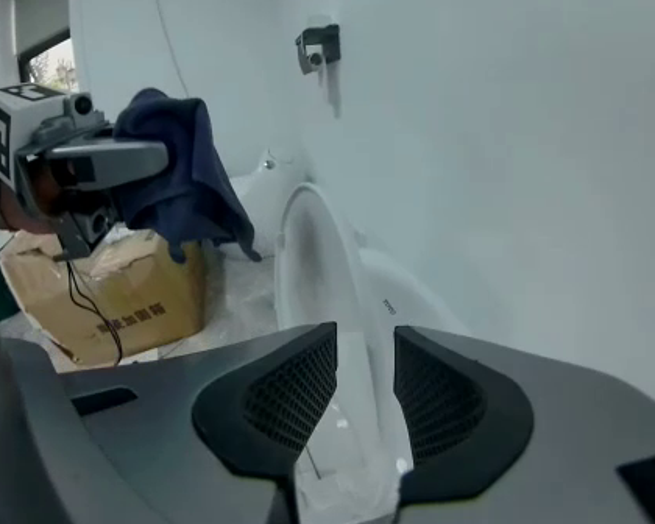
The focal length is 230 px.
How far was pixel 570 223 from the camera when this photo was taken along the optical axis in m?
0.18

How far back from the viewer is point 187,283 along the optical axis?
1067 millimetres

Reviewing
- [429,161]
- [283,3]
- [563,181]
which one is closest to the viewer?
[563,181]

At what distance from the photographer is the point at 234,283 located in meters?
1.34

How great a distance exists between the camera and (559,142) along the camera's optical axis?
0.517 feet

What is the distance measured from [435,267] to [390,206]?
0.21 m

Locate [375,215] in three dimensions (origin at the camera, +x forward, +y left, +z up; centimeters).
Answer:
(71.4, -14.8, 14.2)

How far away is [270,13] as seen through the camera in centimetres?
103.3

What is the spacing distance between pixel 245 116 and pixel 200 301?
1.25 meters

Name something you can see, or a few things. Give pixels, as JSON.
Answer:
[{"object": "upright toilet lid", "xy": [308, 251]}]

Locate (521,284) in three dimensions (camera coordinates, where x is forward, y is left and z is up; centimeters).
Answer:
(28.2, -28.3, -4.7)

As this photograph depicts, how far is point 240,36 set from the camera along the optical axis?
110.1cm

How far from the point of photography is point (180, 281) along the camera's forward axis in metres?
0.99

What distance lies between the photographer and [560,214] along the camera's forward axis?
190 millimetres

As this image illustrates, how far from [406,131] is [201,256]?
1.41 meters

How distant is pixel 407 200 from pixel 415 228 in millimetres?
69

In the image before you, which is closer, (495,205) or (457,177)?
(495,205)

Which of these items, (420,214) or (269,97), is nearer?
(420,214)
